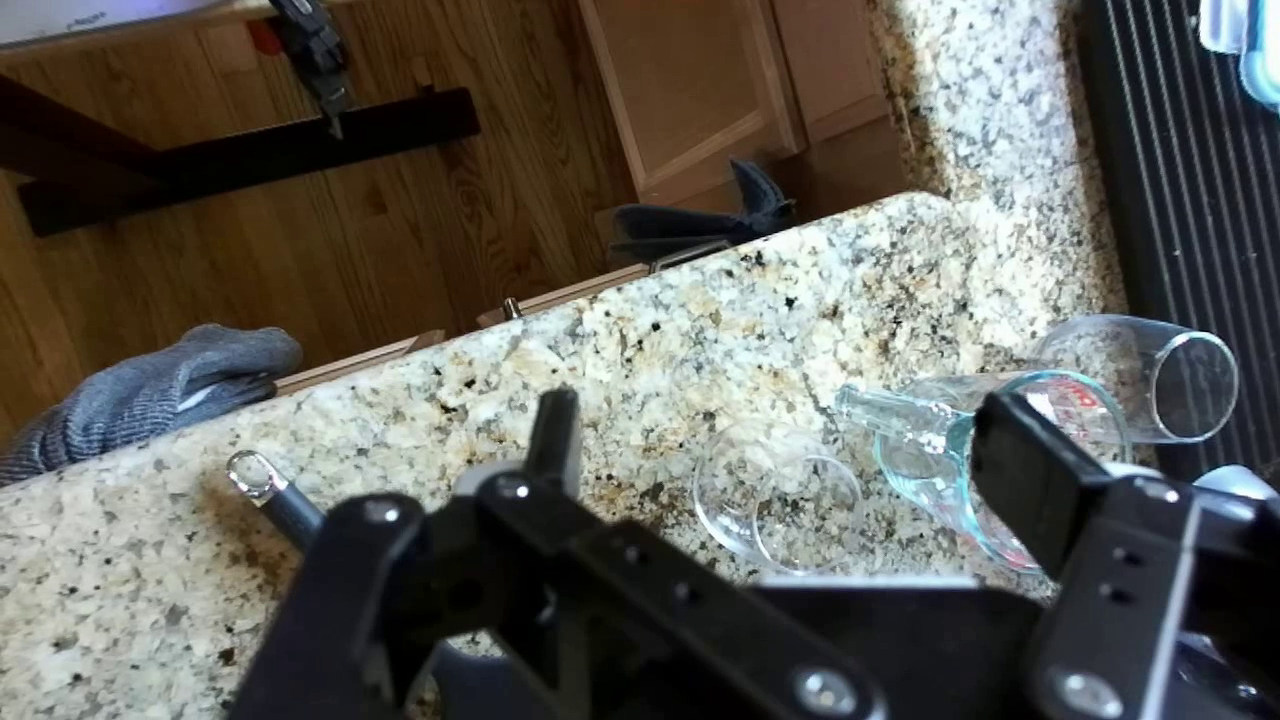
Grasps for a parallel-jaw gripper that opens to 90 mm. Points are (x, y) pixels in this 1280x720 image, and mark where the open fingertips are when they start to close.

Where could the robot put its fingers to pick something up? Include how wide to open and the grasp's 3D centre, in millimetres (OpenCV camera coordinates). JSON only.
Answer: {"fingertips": [[244, 518], [307, 464]], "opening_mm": 43, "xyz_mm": [-205, 72, 409]}

